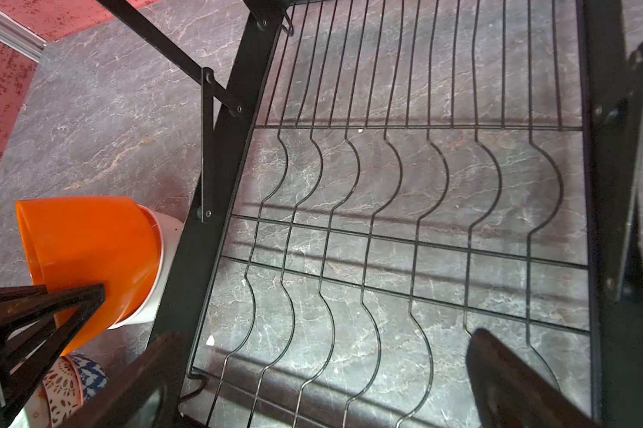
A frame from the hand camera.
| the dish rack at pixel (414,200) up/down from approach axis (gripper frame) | 1.6 inches down |
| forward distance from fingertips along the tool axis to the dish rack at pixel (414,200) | 6.1 inches |
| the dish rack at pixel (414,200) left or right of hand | right |
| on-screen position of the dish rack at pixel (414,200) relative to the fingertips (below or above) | above |
